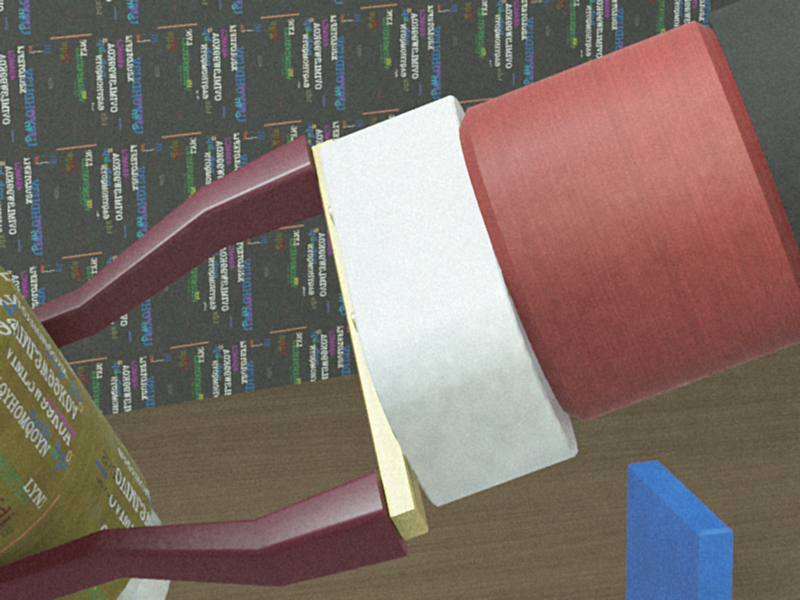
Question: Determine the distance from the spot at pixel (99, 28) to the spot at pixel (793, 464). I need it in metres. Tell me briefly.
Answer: Somewhere around 1.19 m.

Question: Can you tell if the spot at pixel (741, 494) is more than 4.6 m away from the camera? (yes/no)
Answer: no

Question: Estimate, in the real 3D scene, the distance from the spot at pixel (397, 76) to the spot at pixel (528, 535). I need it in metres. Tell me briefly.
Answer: It comes to 0.89 m.

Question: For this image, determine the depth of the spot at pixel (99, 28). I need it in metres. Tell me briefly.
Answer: 3.72 m or so.

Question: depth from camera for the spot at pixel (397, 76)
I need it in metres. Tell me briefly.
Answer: The camera is 3.95 m from the spot at pixel (397, 76).

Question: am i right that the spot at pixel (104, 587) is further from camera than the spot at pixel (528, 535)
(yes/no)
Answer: no

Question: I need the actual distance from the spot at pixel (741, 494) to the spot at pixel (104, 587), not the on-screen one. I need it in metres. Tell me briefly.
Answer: 3.02 m

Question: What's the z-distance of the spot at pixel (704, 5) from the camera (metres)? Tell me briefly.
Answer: 4.17 m.

